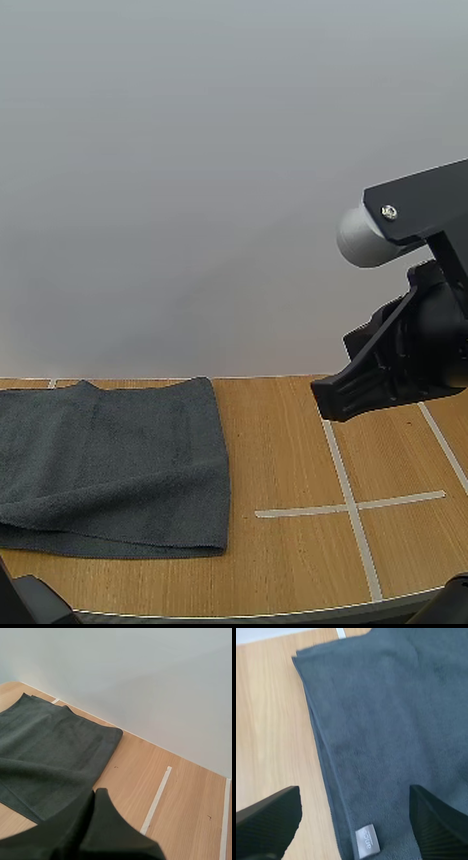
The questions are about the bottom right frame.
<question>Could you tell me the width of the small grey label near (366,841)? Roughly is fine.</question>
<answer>27mm</answer>
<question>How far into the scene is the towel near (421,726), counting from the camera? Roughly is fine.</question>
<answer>297mm</answer>
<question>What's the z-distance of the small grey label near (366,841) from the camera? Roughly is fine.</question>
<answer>253mm</answer>
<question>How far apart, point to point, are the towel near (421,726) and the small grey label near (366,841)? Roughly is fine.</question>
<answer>183mm</answer>
